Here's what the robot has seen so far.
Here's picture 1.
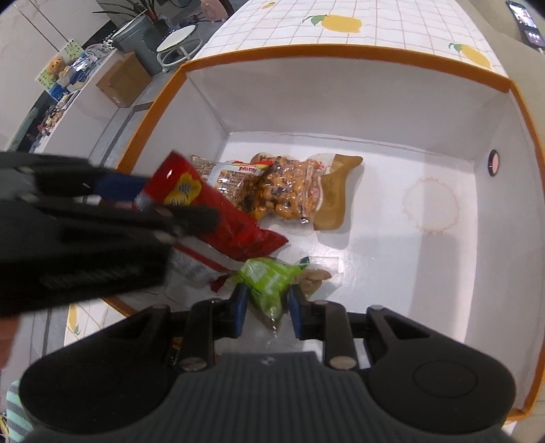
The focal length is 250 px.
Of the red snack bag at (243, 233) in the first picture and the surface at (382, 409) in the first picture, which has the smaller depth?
surface at (382, 409) in the first picture
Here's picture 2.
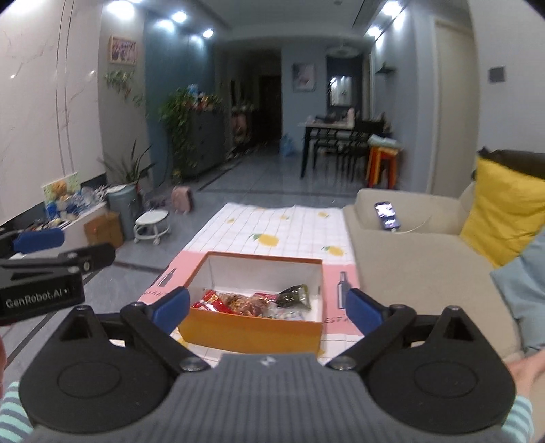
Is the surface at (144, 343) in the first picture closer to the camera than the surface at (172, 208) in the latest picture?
yep
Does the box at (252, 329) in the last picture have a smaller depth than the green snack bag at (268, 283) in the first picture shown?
nope
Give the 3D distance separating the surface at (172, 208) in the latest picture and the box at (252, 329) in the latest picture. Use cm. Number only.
222.1
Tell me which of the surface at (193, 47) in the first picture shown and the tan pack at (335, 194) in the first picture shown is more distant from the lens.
surface at (193, 47) in the first picture shown
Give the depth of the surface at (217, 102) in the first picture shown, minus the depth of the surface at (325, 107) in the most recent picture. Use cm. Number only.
-445.0
